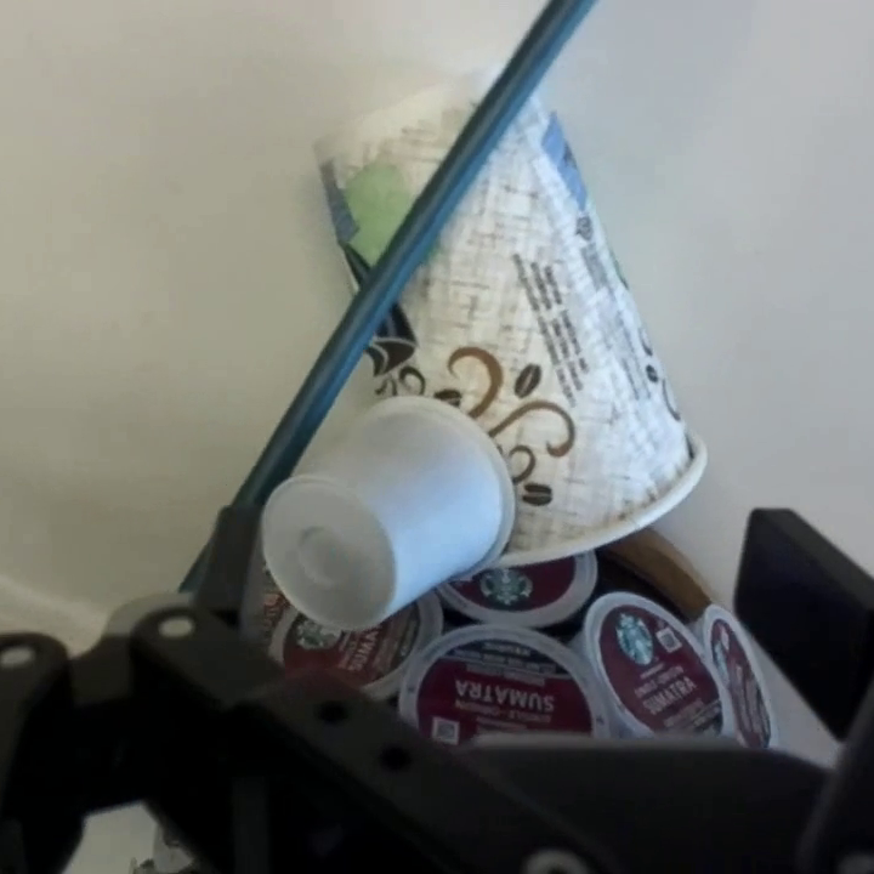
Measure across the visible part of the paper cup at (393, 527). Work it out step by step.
True span ~ 4.0 cm
Edges: (345, 437), (428, 591)
Apparent span = sqrt((428 - 345)**2 + (591 - 437)**2) = 175 px
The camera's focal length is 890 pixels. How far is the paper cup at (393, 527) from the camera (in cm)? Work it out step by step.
Depth = focal length * true span / apparent span = 890 * 4.0 / 175 = 20.3 cm
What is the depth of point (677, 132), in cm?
25.1
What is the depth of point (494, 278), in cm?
20.9
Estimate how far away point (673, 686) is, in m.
0.236
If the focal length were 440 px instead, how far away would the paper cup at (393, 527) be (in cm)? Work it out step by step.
Depth = focal length * true span / apparent span = 440 * 4.0 / 175 = 10.1 cm
